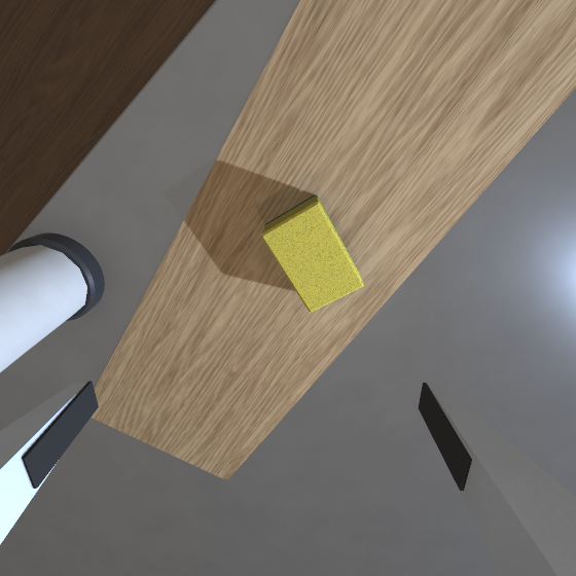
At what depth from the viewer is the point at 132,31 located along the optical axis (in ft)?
2.914

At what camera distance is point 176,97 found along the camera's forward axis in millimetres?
281

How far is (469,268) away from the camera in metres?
0.332

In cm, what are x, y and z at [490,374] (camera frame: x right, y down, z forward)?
(22.9, 9.9, 38.3)

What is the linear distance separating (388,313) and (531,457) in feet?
0.952

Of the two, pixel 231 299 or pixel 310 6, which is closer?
pixel 310 6

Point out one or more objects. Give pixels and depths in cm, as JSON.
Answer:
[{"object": "sponge", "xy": [312, 254], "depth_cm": 29.1}]

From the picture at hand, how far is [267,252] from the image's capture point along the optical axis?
0.333m

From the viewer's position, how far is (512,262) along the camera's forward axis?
12.92 inches

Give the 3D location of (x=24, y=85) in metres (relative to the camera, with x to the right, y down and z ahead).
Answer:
(-0.743, -0.569, 0.950)

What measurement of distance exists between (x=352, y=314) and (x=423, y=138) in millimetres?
176

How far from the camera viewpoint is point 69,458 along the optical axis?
18.41 inches

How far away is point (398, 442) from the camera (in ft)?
1.414

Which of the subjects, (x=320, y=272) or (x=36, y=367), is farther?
(x=36, y=367)

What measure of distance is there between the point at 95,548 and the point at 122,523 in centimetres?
9.4

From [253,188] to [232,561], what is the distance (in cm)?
59.4

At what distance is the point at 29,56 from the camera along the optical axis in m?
0.920

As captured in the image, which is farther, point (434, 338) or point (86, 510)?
point (86, 510)
